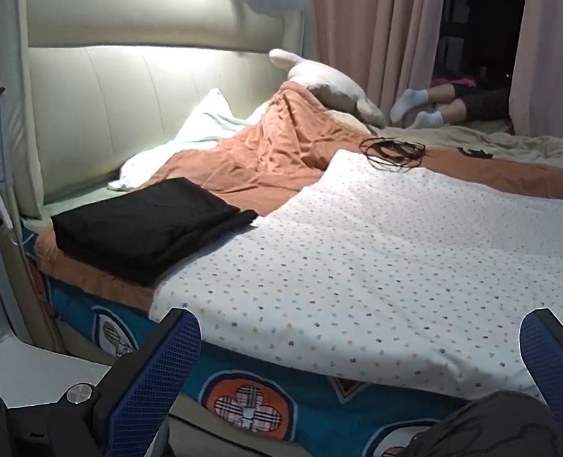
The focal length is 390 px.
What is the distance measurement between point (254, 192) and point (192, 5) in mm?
782

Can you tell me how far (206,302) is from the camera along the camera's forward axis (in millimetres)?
526

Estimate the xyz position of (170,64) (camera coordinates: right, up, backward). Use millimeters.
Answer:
(-390, 531, -1169)

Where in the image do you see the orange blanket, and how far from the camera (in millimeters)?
(279,155), 1228 millimeters

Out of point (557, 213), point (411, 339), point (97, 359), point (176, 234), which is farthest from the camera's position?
point (557, 213)

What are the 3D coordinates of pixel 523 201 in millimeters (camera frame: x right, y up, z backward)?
(697, 70, -957)

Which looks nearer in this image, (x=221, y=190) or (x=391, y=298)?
(x=391, y=298)

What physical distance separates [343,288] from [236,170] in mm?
575

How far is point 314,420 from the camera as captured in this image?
1.760ft

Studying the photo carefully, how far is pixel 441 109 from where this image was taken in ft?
5.864

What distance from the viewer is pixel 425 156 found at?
1193 mm

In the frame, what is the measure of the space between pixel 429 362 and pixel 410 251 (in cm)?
30.7

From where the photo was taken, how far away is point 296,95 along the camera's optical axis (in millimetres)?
1276

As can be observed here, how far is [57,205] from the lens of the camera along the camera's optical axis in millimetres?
828

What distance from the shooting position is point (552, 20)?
132.6cm

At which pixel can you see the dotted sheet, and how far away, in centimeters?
(455, 265), 63.1 centimeters

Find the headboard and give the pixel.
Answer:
[148,90]

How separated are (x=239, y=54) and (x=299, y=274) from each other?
1.272 metres

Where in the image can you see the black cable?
(392, 154)

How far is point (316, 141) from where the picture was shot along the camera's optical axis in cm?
120.7

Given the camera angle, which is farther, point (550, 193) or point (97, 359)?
point (550, 193)

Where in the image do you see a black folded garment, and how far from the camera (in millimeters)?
(151, 224), 618 millimeters
